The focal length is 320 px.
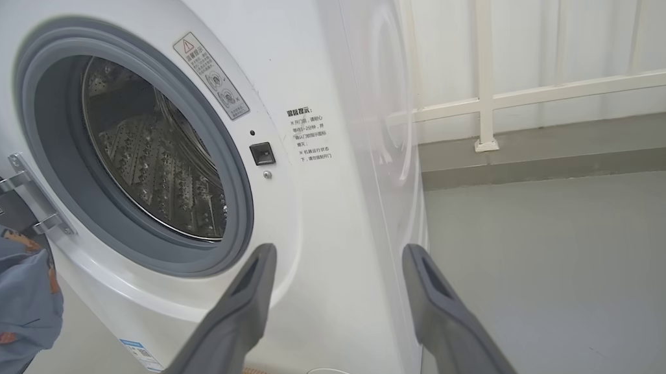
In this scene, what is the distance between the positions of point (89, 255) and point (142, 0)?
40.1 centimetres

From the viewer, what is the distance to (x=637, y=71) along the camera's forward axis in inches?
31.01

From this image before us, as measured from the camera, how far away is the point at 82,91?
413 millimetres

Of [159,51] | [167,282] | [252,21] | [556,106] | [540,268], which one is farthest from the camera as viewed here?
[556,106]

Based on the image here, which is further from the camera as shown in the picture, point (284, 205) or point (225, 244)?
point (225, 244)

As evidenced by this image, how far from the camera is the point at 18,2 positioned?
0.288m

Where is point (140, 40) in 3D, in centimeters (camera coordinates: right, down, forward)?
(-16.7, -12.7, 27.8)

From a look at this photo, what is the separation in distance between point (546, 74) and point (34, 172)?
3.640 ft

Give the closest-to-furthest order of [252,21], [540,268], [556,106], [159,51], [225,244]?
[252,21], [159,51], [225,244], [540,268], [556,106]

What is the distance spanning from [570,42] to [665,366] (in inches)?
29.30

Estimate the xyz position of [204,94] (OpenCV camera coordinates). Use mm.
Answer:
(-113, -82, 284)

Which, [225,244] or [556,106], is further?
[556,106]

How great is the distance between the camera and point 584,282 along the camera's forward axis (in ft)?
1.896

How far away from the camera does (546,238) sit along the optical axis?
27.19 inches

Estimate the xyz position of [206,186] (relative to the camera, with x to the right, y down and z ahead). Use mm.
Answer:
(-278, -2, 705)

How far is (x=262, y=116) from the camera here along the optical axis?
0.905 ft

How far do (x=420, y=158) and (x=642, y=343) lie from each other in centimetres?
67.4

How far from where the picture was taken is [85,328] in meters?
0.837

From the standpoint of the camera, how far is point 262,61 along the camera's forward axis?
23.6 centimetres

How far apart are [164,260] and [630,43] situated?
44.09 inches

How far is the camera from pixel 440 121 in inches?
40.17

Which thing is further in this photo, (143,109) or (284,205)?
(143,109)

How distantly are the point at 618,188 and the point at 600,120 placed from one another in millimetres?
292
